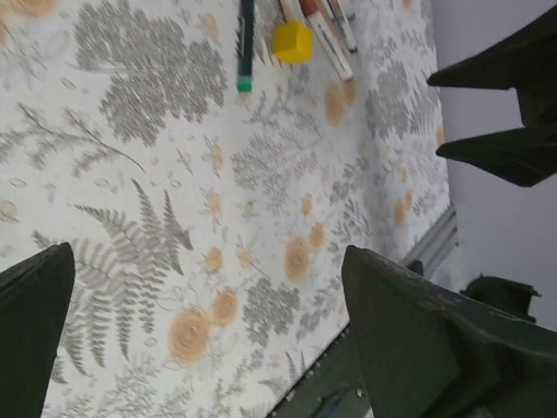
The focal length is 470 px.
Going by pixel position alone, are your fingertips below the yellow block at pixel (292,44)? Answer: Yes.
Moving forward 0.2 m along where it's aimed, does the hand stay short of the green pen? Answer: Yes.
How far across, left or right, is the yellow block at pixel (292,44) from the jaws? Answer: Right by 0.067 m.
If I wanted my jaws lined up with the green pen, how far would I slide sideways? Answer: Right by 0.029 m.
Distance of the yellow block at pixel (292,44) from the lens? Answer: About 0.395 m.
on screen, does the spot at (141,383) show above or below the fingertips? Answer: Below.
